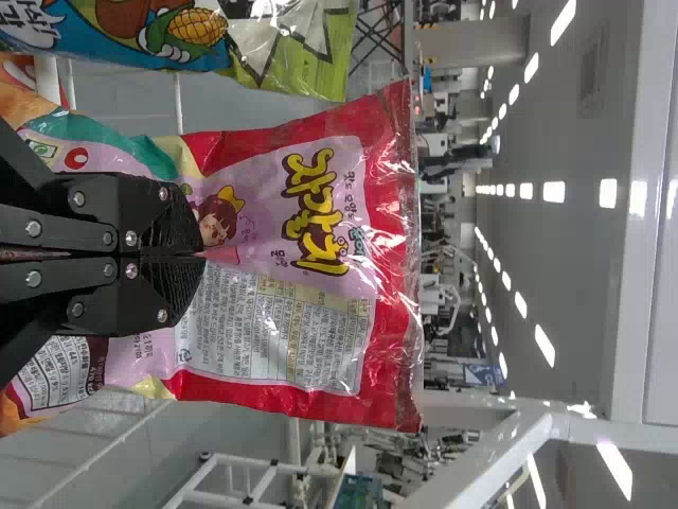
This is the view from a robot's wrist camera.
In this photo, does the spot at (156, 259) lie less than 300 millimetres from the point the shot was taken from? Yes or no? yes
How far is the spot at (114, 151) from where the picture was taken, in millimetres? No need to be exact. ~198 millimetres
Q: distance between the spot at (200, 245) and the spot at (31, 395), in millimetres? No need to be exact. ~85 millimetres
Quick one: the spot at (641, 227) nearer the lens than the spot at (31, 395)? Yes or no? no
